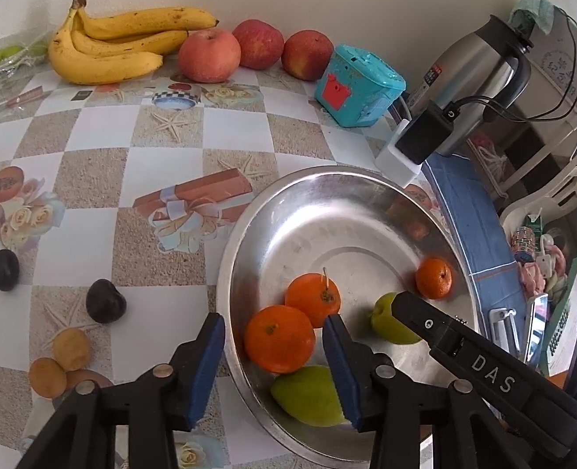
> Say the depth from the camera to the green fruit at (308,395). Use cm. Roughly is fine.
13 centimeters
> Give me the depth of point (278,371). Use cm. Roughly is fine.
13 centimeters
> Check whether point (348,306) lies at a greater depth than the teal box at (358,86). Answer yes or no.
No
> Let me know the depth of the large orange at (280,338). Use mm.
135 millimeters
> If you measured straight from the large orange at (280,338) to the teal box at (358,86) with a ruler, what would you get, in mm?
266 millimeters
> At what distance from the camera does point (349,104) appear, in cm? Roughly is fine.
28 centimeters
